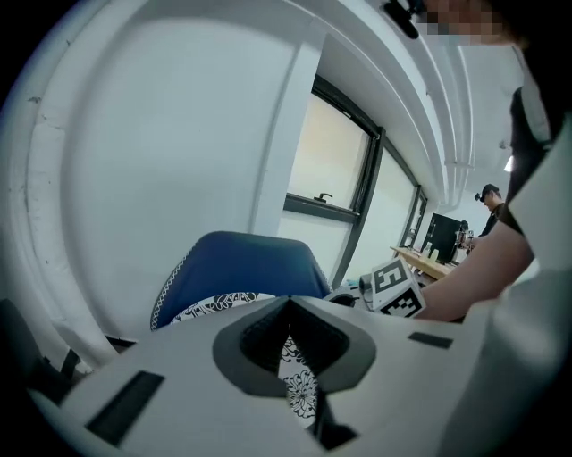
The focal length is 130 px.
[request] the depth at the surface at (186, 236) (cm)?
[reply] 37.5 cm, roughly.
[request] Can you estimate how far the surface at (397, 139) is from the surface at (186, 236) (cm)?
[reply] About 181.1 cm.
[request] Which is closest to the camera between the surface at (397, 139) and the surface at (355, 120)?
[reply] The surface at (355, 120) is closer.
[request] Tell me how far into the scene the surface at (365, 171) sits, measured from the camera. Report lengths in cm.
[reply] I'd estimate 104.8 cm.
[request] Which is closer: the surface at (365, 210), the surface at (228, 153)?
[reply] The surface at (228, 153) is nearer the lens.
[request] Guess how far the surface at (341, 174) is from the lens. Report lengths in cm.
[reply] The surface at (341, 174) sits about 99.6 cm away.
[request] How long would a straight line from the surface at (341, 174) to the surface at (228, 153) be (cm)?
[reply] approx 91.3 cm
